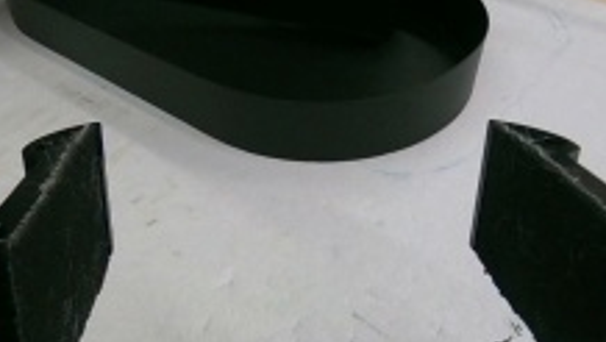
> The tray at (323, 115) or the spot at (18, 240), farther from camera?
tray at (323, 115)
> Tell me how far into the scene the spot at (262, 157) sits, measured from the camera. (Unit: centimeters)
25.5
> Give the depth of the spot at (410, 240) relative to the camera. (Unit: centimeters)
22.1
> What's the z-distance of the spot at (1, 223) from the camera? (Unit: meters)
0.073
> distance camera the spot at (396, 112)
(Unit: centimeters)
24.3
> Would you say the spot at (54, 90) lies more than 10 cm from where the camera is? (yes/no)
Yes.
